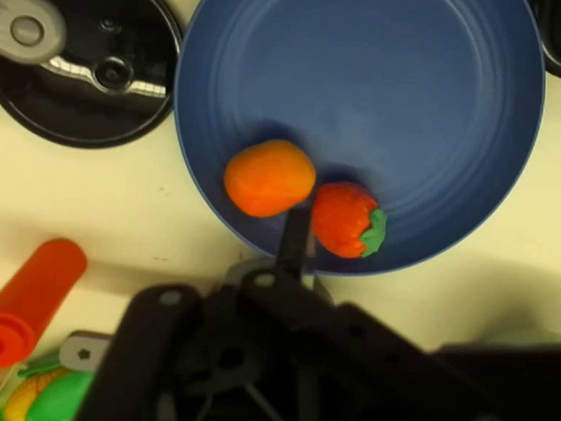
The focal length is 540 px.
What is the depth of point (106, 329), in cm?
40.1
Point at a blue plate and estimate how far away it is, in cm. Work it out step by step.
Position in the image: (360, 53)
Endpoints: (189, 28), (531, 147)
Apparent size = sqrt((531 - 189)**2 + (147 - 28)**2) = 362 px
True size ~ 24.9 cm
Distance = focal length * true size / apparent size = 540 * 24.9 / 362 = 37.1 cm
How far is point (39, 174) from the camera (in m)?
0.36
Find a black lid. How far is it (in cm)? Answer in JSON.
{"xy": [87, 99], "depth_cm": 34.2}
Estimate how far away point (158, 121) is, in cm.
35.6
